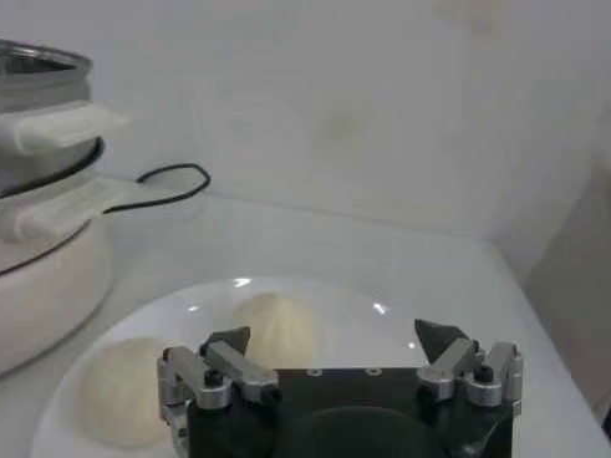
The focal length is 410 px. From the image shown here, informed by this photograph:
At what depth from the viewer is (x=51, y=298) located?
34.0 cm

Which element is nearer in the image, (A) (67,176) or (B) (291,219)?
(A) (67,176)

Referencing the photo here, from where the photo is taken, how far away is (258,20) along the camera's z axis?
55.7cm

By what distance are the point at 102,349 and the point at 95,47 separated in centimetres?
47.0

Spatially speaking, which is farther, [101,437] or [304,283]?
[304,283]

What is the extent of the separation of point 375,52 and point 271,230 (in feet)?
0.941

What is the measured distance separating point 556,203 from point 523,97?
0.578 feet

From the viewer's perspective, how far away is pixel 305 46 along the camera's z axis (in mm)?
564

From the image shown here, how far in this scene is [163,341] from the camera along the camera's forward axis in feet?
1.159

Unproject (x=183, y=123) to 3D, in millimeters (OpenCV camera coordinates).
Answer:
(-184, -159, 628)

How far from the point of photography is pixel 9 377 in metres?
0.326

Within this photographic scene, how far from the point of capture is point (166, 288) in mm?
458

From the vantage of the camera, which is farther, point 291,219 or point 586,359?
point 586,359

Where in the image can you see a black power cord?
[178,198]

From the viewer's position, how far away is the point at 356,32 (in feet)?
1.803

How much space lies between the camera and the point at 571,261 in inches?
25.85

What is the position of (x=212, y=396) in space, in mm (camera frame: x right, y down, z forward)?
(-32, 57, 140)

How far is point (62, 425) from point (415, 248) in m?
0.495
